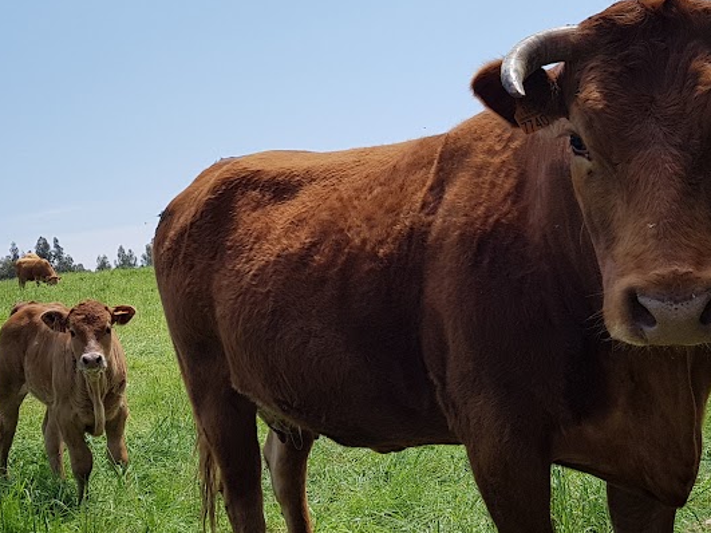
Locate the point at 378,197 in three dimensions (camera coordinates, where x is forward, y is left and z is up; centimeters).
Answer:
(344, -10, 31)

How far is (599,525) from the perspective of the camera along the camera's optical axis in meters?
4.33

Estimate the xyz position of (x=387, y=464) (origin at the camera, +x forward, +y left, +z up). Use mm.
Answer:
(6529, -262, -1647)

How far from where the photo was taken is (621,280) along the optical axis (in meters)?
2.07

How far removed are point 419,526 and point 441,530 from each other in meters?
0.24

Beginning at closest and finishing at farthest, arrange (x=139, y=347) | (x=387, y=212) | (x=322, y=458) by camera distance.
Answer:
1. (x=387, y=212)
2. (x=322, y=458)
3. (x=139, y=347)

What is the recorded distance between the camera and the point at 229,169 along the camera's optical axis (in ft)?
15.1

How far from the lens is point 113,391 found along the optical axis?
7485 millimetres

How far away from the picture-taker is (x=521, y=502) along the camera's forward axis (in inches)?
103

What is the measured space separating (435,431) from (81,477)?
4473mm

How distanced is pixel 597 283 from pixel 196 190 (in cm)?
290

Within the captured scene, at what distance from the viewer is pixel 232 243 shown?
4139 mm

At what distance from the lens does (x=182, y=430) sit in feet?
28.0

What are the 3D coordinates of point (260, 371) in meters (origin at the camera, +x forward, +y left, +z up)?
(3.77, 0.46, -0.51)

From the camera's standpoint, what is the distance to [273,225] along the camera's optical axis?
12.9 feet

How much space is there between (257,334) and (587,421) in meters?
1.66

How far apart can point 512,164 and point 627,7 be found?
0.73 meters

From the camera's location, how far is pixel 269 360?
144 inches

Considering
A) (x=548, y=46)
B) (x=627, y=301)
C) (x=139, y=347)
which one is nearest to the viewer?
(x=627, y=301)

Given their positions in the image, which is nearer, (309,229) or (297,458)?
(309,229)

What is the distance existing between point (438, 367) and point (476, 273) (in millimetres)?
419

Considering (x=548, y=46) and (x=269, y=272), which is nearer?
(x=548, y=46)

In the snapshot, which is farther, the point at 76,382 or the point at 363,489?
the point at 76,382
